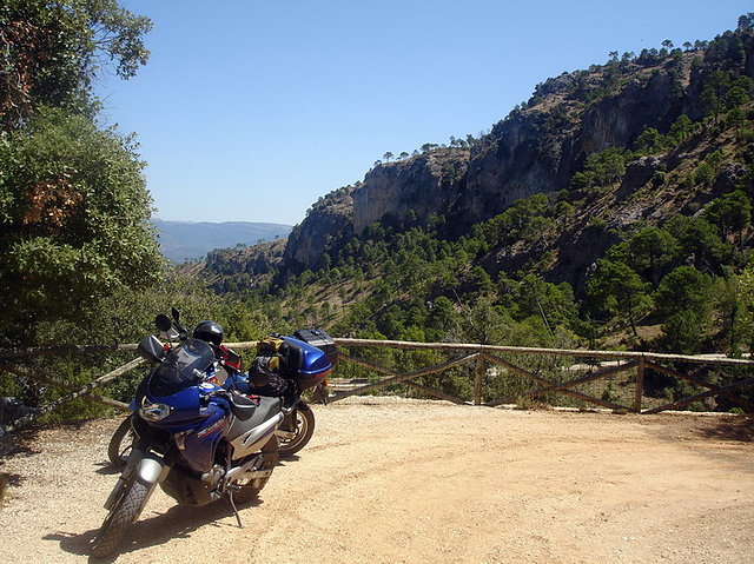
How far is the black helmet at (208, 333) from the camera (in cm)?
541.0
